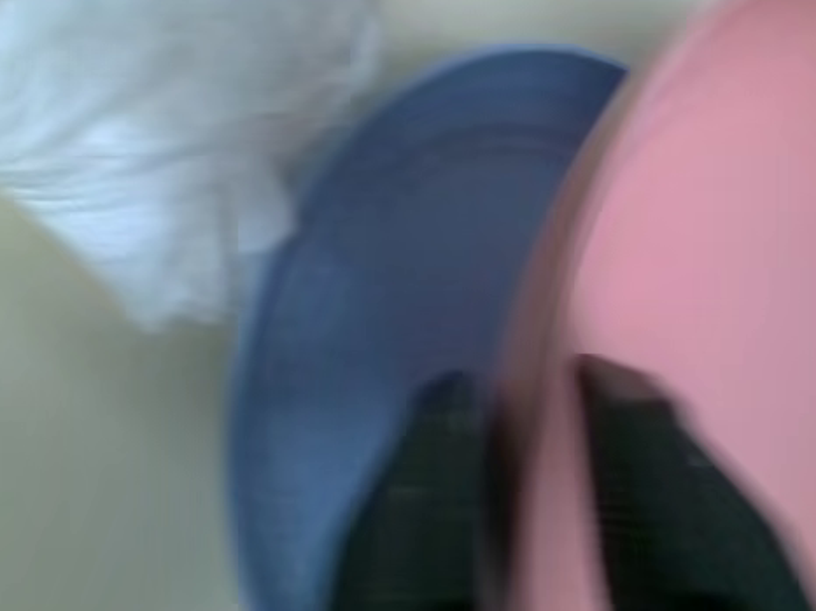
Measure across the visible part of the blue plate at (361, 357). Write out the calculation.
Actual span ~ 13.5 cm
Edges: (247, 596), (508, 49)
Span in the image = sqrt((508 - 247)**2 + (596 - 49)**2) = 606 px
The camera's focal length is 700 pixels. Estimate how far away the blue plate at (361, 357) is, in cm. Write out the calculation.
Depth = focal length * actual span / span in the image = 700 * 13.5 / 606 = 15.6 cm
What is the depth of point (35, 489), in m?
0.123
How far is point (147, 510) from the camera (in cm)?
13.1
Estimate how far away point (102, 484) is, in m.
0.128
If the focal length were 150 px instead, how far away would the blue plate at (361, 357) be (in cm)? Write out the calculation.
Depth = focal length * actual span / span in the image = 150 * 13.5 / 606 = 3.3 cm
